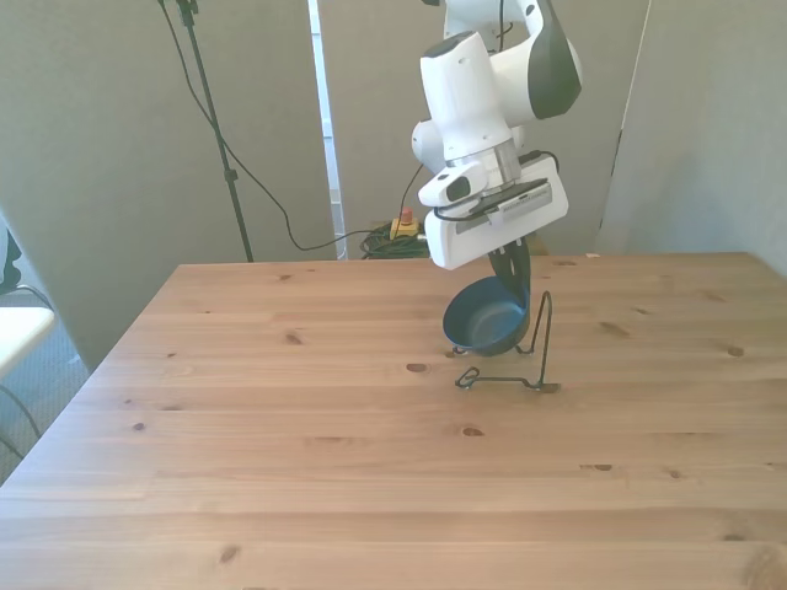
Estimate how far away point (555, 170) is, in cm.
62.6
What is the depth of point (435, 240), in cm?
59.2
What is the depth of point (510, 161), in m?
0.576
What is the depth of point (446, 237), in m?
0.589
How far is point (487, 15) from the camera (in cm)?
72.1
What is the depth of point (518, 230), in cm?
62.4
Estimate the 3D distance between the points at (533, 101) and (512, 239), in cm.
17.1
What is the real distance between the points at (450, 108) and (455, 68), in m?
0.042
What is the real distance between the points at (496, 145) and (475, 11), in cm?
29.7
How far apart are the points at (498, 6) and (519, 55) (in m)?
0.166
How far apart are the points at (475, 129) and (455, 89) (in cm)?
5.0
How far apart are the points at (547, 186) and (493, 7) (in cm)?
29.4
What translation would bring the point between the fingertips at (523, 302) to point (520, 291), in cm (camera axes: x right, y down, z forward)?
-0.8, -1.5, -1.8
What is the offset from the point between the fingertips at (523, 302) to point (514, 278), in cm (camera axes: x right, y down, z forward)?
-1.8, -3.3, -2.5
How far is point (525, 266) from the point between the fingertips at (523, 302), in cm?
5.5
